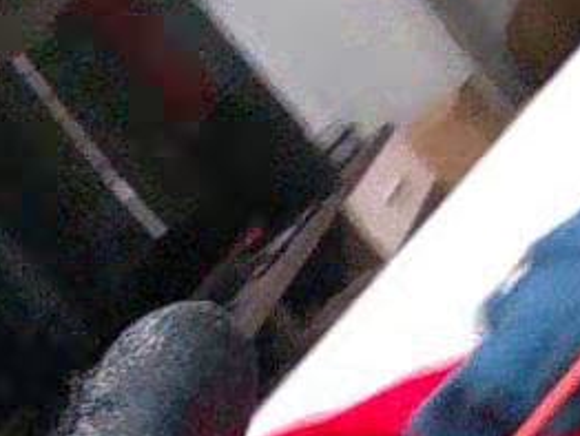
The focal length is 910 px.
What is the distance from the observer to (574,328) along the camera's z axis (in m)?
0.37

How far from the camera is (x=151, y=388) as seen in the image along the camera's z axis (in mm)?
76

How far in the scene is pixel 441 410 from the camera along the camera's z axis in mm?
429

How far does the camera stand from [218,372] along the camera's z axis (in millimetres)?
88

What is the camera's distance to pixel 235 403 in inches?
3.74

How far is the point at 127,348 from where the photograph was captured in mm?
83
